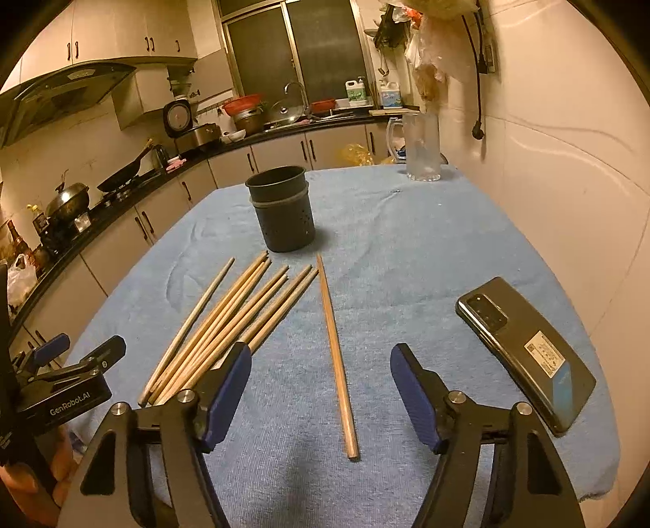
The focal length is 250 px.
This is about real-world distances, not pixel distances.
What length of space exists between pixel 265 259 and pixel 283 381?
0.615ft

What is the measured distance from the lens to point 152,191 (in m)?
1.036

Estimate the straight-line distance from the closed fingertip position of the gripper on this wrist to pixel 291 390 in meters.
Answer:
0.077

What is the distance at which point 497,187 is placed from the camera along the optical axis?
52.8 centimetres

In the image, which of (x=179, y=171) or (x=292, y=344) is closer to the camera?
(x=292, y=344)

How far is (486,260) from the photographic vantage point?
254 millimetres

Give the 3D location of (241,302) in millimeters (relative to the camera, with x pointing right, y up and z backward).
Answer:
(-88, -25, -272)

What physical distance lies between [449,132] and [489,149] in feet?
1.182

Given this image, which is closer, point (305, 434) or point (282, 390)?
point (305, 434)

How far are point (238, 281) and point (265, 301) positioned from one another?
0.057 meters

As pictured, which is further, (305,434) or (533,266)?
(533,266)

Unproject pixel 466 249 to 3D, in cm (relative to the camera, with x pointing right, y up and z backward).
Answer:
(18.7, 3.9, -27.6)

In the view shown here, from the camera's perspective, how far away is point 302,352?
0.210 meters

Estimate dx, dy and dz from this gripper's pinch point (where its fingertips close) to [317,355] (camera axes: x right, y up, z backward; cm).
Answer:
(-0.3, -2.7, -7.5)

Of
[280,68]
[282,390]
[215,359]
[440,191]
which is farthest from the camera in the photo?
[280,68]

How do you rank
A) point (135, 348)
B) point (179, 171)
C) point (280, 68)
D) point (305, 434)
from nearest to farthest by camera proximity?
1. point (305, 434)
2. point (135, 348)
3. point (179, 171)
4. point (280, 68)

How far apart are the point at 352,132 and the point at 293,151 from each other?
1.264 feet

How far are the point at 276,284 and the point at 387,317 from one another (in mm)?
130

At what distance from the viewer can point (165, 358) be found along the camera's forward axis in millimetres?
213

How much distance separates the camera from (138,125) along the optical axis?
1.254 meters

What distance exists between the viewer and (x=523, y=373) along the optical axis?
0.441ft

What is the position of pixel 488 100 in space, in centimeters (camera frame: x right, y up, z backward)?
(45.4, 48.3, -41.9)

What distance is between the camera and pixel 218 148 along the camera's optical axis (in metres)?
1.473

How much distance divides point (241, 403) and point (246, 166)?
64.93 inches

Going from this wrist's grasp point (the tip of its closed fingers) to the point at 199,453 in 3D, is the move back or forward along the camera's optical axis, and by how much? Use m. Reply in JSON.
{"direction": "back", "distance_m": 0.077}

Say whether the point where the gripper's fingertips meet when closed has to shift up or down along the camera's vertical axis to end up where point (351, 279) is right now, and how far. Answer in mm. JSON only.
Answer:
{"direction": "up", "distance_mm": 38}

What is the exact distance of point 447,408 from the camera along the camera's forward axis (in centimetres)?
6.7
